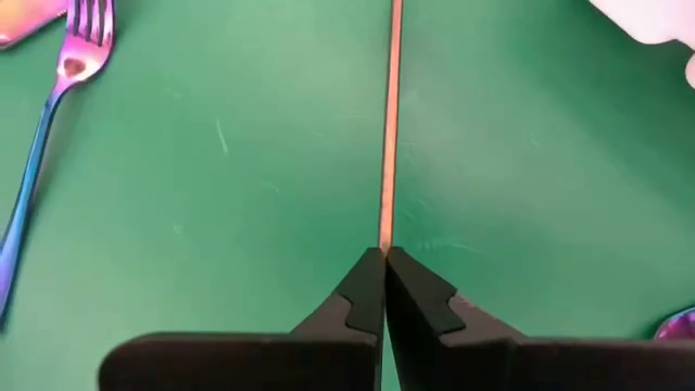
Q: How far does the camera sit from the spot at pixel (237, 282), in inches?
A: Around 6.3 in.
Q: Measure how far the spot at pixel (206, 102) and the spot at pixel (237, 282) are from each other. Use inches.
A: Around 3.2 in.
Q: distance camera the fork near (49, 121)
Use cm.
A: Around 16.2 cm.
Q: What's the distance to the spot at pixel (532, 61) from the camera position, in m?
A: Around 0.139 m.
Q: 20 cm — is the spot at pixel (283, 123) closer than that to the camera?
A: Yes.
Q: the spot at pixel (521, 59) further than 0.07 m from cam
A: Yes.
